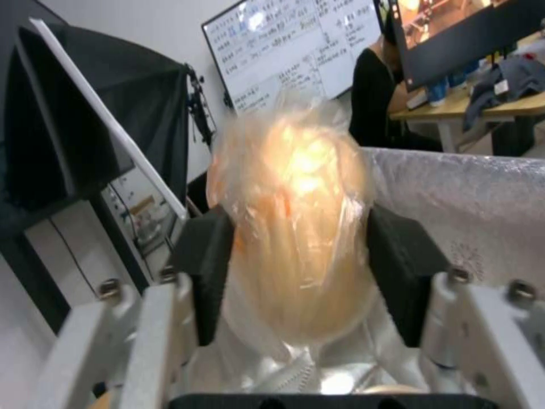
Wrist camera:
Which sits closer to the camera, the spot at pixel column 80, row 38 or the spot at pixel column 390, row 55, in this frame? Answer in a sentence.

Depth-wise, of the spot at pixel column 80, row 38 and the spot at pixel column 390, row 55, the nearer is the spot at pixel column 80, row 38.

The spot at pixel column 33, row 278 vs the spot at pixel column 248, row 91, which is nearer the lens? Answer in a sentence.

Comparing the spot at pixel column 33, row 278 and the spot at pixel column 248, row 91, the smaller distance from the camera belongs to the spot at pixel column 33, row 278.

Depth check: which is nearer the camera, the spot at pixel column 361, row 86 or the spot at pixel column 168, row 22? Answer in a sentence.

Comparing how far the spot at pixel column 361, row 86 and the spot at pixel column 168, row 22 are from the camera, the nearer is the spot at pixel column 361, row 86.

From the camera, how far is the spot at pixel column 62, row 180? Answer in a sentence.

The distance between the lens and the spot at pixel column 62, row 180 is 78 centimeters.

